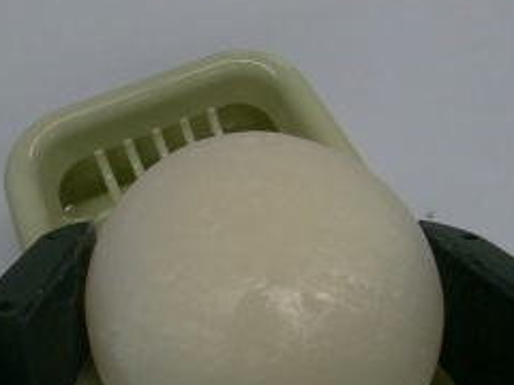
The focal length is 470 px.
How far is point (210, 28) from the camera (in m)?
0.177
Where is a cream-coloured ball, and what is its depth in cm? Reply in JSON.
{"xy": [264, 291], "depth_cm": 7.1}
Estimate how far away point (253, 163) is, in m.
0.083
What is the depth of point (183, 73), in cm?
12.8
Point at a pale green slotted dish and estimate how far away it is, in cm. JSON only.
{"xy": [93, 144], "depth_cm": 12.9}
